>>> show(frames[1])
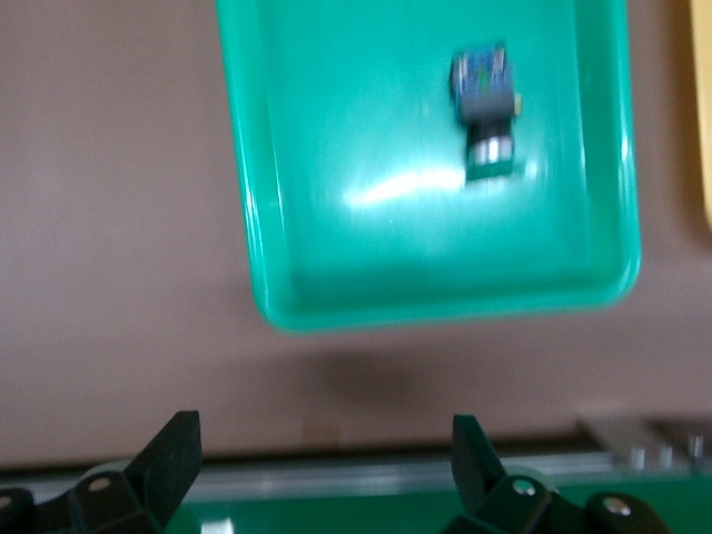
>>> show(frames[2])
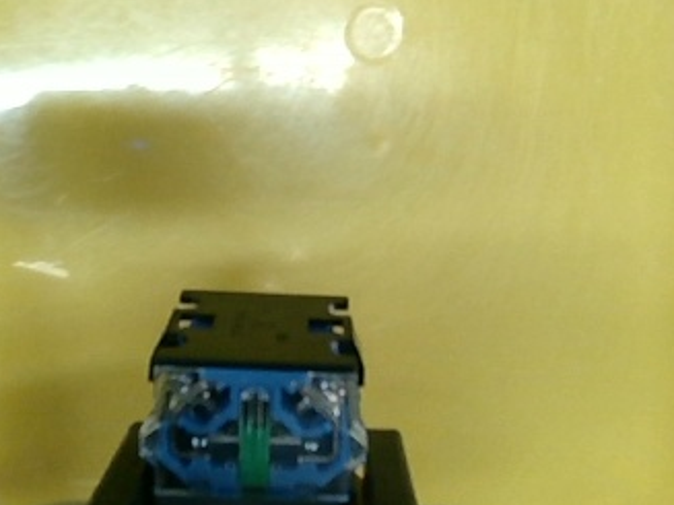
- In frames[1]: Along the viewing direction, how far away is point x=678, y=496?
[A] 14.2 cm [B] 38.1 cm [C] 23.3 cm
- C
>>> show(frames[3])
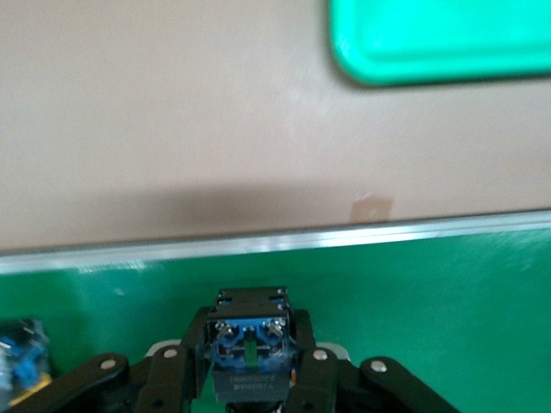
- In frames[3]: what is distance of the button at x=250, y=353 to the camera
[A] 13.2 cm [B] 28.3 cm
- A
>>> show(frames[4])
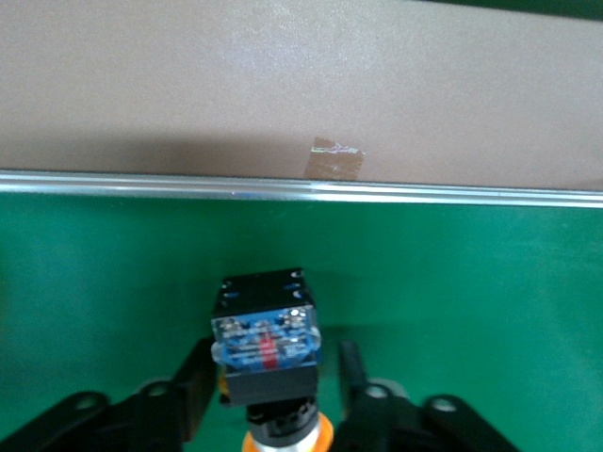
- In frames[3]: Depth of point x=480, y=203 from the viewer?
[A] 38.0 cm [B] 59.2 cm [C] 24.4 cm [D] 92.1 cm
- C
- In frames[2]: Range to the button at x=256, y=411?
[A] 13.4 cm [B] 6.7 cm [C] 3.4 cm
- A
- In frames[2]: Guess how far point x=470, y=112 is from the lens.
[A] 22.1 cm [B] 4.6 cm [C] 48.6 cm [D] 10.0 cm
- A
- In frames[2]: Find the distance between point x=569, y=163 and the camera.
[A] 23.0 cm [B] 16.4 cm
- A
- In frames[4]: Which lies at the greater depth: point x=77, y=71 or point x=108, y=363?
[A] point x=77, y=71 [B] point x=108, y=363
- A
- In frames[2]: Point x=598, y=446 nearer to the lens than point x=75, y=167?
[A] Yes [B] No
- B
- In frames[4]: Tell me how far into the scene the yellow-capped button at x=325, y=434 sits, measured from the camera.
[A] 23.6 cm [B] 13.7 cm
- B
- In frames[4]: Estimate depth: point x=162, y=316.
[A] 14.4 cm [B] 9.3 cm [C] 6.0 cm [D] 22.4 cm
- A
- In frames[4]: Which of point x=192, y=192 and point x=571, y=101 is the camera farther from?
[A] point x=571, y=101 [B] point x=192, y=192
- A
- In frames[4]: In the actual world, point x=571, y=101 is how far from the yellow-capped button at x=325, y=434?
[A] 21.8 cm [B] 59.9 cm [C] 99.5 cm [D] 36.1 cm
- A
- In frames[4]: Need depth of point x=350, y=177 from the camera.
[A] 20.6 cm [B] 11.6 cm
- A
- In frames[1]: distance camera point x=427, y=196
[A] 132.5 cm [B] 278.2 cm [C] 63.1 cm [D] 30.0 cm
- D
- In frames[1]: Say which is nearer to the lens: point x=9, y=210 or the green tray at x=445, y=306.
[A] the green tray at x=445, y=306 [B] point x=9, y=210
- A
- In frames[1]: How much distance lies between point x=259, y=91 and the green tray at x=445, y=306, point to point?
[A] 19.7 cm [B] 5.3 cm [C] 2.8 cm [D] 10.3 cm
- A
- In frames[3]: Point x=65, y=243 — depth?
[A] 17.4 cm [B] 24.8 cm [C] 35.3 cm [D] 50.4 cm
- B
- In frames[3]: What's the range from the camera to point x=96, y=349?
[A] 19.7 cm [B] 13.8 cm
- A
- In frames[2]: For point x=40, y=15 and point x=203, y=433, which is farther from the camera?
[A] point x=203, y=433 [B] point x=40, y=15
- B
